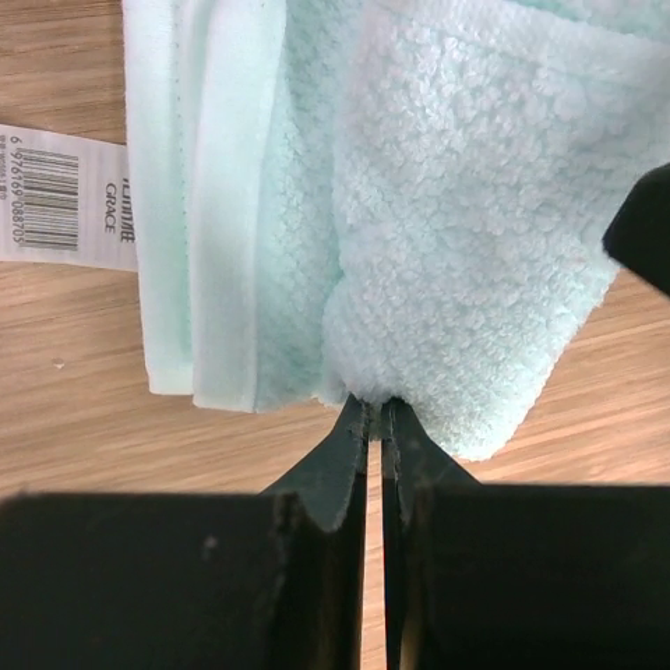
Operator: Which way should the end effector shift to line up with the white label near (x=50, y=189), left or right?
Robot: Easy: left.
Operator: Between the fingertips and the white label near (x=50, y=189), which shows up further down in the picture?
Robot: In the picture, the fingertips appear further down.
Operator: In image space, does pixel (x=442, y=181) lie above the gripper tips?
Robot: Yes.
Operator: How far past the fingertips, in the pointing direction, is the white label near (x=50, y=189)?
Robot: 24 millimetres more.
